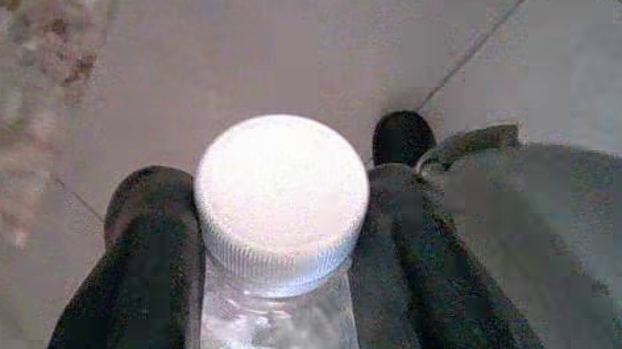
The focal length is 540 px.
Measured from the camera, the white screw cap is 8.7 centimetres away.
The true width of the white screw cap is 2.9 centimetres.
